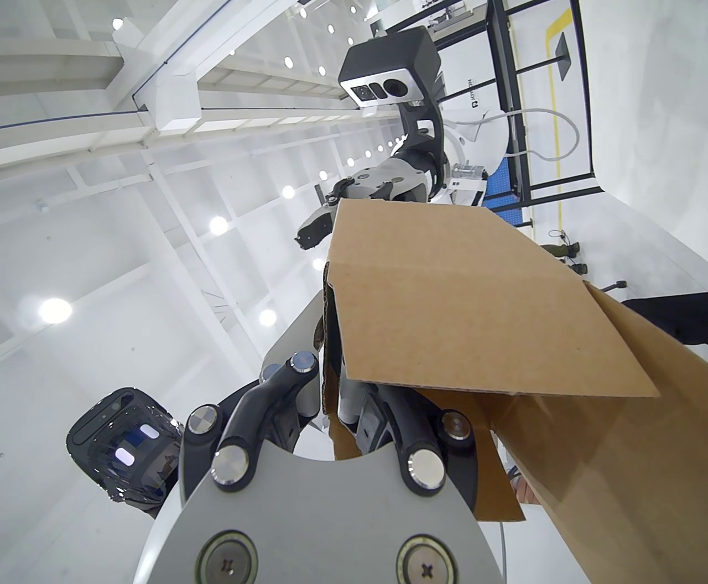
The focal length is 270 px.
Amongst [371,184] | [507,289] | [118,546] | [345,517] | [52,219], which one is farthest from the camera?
[118,546]

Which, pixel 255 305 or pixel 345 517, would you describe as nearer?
pixel 345 517

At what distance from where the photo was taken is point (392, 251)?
0.106m

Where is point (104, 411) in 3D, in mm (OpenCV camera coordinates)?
(-407, 220, 444)

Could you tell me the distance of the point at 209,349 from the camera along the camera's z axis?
3.567m

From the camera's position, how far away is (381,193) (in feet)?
0.713

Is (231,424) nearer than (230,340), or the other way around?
(231,424)

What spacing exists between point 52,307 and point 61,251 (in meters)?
0.585

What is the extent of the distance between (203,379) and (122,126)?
3098 mm

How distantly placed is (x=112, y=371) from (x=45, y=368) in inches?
25.10

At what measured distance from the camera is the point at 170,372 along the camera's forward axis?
329.4cm

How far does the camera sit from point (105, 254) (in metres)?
2.952

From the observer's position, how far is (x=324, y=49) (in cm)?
478.5

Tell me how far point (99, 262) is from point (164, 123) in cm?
174.3

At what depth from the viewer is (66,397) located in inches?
109.12

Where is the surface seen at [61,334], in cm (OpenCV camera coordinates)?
(-291.4, 52.4, 266.2)

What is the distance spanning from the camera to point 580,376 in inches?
2.75

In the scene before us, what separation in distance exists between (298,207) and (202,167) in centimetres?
166.5

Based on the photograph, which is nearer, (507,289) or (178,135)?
(507,289)

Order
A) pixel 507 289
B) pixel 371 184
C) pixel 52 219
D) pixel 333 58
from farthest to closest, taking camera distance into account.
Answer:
1. pixel 333 58
2. pixel 52 219
3. pixel 371 184
4. pixel 507 289

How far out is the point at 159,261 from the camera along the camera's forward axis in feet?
10.707

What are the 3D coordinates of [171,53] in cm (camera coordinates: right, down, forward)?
(-182.0, -251.1, 271.1)

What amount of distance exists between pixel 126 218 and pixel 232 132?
207.0cm
